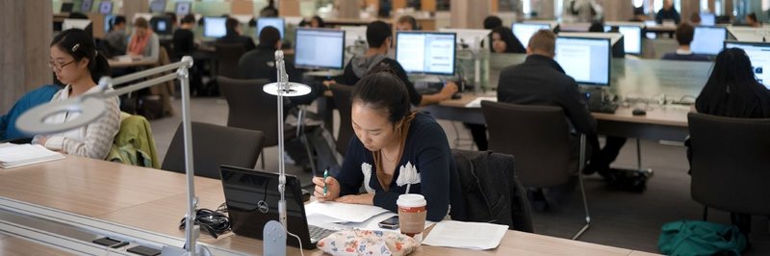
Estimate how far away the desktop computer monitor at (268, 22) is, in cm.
1138.3
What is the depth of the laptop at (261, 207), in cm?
232.4
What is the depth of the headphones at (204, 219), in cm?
248.8
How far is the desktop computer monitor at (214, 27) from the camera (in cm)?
1292.2
